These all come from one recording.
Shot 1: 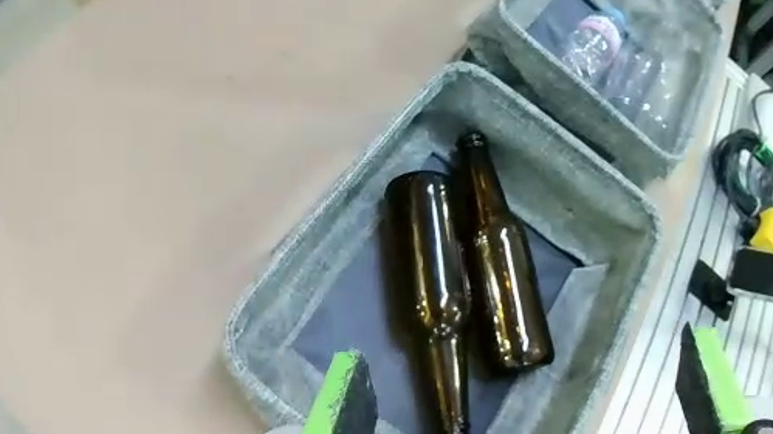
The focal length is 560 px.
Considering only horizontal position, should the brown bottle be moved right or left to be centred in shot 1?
Left.
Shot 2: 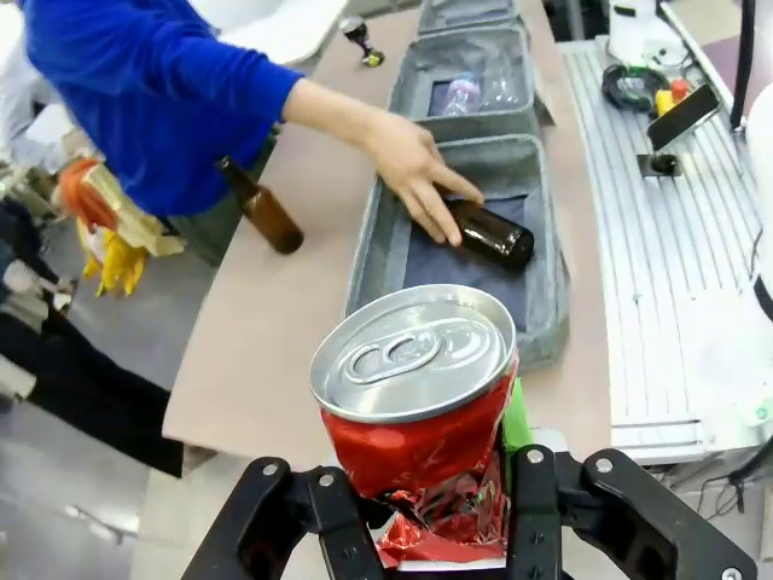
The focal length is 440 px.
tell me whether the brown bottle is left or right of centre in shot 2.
Left.
